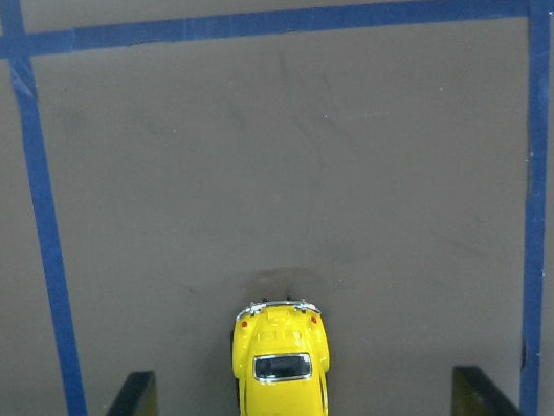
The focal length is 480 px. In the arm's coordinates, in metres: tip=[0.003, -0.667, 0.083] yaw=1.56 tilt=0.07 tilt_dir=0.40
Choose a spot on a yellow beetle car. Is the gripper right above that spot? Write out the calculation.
Yellow beetle car: at (280, 343)
Going straight down, the gripper lands at: (286, 302)
Offset right in the picture ≈ -0.005 m
Offset up in the picture ≈ -0.015 m
Picture right, in the arm's axes = (cos(yaw), sin(yaw)) = (cos(1.56), sin(1.56)) = (0.011, 1.000)
Picture up, in the arm's axes = (-sin(yaw), cos(yaw)) = (-1.000, 0.011)
Move = offset right * picture right + offset up * picture up = -0.005 * (0.011, 1.000) + (-0.015) * (-1.000, 0.011) = (0.015, -0.005) m
Goal = tip + move = (0.003, -0.667) + (0.015, -0.005) = (0.018, -0.672) m
Distance to move = sqrt(0.015^2 + (-0.005)^2) = 0.016 m
Lined up (within 0.02 m)? 0.016 < 0.02, so yes
